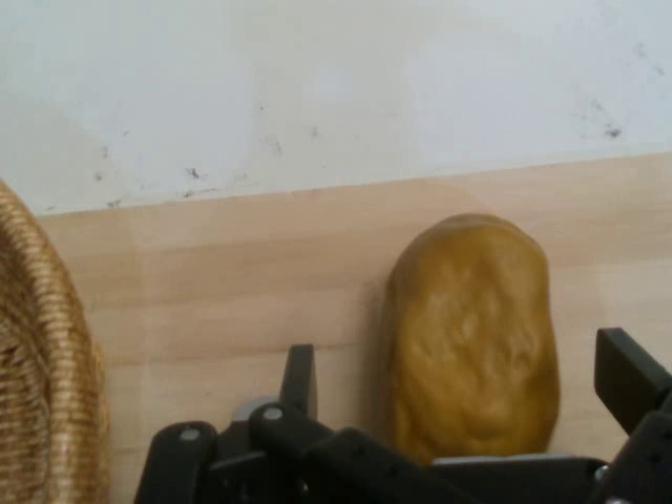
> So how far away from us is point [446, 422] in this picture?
204 mm
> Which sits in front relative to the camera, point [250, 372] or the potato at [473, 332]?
The potato at [473, 332]
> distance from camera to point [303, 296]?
275 mm
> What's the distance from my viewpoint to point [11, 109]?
320 mm
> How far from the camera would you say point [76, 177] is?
304 mm
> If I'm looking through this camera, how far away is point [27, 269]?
191 mm
